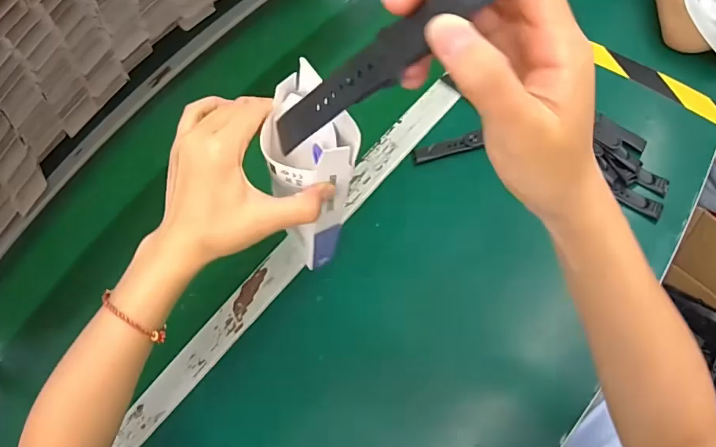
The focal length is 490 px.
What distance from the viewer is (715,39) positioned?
0.458 metres

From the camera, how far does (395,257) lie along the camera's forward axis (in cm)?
48.0

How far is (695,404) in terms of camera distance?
22.0 cm

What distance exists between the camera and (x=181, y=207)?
0.958 feet

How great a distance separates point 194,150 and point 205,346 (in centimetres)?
25.1

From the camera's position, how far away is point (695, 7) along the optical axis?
0.451 meters

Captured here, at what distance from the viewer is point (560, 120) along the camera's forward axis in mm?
168

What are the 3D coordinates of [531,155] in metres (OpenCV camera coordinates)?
(0.066, -0.025, 0.174)

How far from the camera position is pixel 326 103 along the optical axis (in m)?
0.227

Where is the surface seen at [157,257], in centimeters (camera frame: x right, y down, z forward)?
(-12.8, 2.2, 28.9)

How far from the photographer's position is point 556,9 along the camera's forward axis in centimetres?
15.4

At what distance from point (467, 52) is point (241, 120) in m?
0.175

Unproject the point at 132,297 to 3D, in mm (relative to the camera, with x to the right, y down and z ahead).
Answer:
(-143, 48, 282)

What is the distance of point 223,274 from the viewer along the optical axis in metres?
0.504
